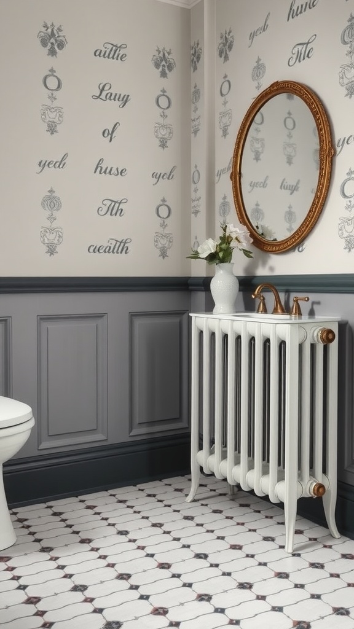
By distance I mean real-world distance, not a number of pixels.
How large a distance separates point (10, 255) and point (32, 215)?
0.64 ft

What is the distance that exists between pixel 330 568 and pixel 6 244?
67.3 inches

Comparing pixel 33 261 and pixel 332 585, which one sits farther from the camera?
pixel 33 261

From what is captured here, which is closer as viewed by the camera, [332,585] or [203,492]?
[332,585]

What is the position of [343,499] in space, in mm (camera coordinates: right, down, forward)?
(603, 669, 2275)

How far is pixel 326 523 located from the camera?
2346mm

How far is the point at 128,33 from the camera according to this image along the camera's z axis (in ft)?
9.30

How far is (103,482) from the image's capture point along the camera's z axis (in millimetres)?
2824

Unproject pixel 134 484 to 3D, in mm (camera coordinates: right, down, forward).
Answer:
(-196, 783, 2883)

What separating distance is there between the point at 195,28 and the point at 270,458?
2038mm

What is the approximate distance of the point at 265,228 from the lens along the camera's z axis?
261 centimetres

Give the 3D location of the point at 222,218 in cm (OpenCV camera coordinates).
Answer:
(21, -44, 292)

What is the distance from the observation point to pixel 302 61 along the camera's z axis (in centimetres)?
240

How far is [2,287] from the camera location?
252 centimetres

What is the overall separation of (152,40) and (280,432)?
186 cm

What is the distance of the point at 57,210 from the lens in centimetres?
268

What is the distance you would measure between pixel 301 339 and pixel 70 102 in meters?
1.44

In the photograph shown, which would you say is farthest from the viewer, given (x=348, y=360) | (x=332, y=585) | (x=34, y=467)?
(x=34, y=467)

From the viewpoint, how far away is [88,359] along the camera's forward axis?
278 centimetres

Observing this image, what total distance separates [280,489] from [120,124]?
1.72 metres

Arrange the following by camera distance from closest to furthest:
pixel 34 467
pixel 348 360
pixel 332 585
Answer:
1. pixel 332 585
2. pixel 348 360
3. pixel 34 467

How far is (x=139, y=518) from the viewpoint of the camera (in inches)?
96.5

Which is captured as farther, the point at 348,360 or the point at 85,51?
the point at 85,51
